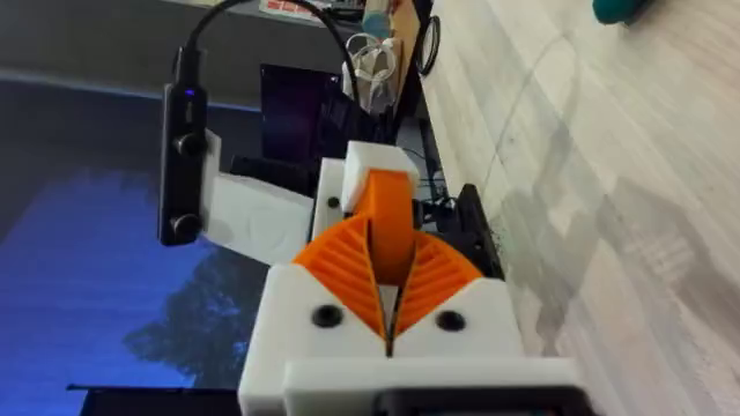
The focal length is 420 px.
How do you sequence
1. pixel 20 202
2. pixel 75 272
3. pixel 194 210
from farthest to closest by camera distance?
pixel 20 202 > pixel 75 272 > pixel 194 210

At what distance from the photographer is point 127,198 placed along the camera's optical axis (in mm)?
2562

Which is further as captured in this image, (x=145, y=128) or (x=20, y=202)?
(x=145, y=128)

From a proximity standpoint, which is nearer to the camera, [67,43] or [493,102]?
[493,102]

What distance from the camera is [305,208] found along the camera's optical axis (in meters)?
0.301

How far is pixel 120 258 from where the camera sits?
2.314 m

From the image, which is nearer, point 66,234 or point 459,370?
point 459,370

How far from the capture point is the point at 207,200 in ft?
1.061

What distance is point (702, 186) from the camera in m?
0.219

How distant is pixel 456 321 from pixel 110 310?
8.078ft

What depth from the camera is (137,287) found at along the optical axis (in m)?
2.241

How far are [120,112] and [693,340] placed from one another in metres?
3.441

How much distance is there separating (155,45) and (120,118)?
0.560m

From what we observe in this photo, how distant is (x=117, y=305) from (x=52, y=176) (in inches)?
39.15

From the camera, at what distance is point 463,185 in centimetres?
55.3

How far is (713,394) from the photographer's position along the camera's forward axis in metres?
0.202

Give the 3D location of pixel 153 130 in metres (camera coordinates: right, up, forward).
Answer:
(-1.548, 0.502, 2.949)

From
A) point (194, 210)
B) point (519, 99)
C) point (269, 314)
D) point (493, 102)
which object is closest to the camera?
point (269, 314)

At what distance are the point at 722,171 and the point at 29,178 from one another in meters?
3.168

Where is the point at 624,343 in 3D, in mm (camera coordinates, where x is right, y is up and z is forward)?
(153, -87, 259)

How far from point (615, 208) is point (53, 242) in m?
2.761

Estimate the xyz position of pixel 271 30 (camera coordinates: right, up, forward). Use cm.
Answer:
(-74.8, 123.4, 304.3)

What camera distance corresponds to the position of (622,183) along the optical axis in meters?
0.275
